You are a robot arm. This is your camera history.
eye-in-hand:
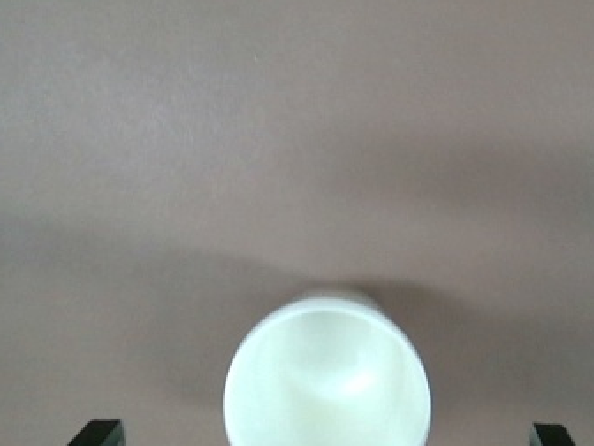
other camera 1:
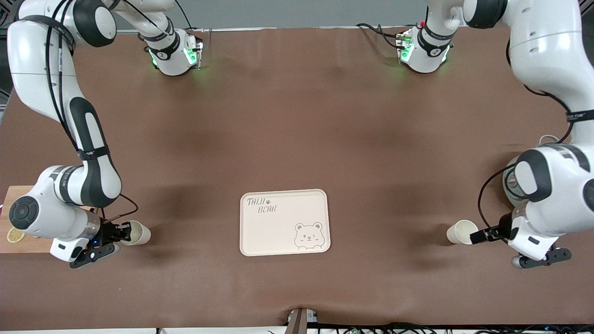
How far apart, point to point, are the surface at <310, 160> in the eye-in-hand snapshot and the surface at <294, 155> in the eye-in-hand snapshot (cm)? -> 0.8 cm
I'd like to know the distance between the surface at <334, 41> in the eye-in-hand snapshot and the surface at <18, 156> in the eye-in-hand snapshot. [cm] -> 16.0 cm
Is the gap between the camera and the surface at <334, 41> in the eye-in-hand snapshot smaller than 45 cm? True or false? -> true
